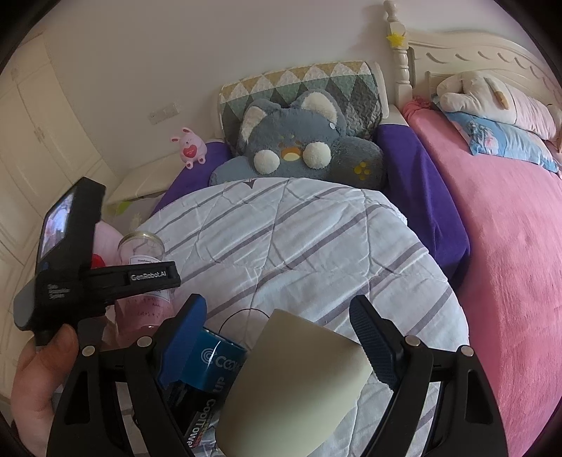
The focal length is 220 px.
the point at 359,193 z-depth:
261 mm
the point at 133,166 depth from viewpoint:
1479 mm
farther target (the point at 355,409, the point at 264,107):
the point at 264,107
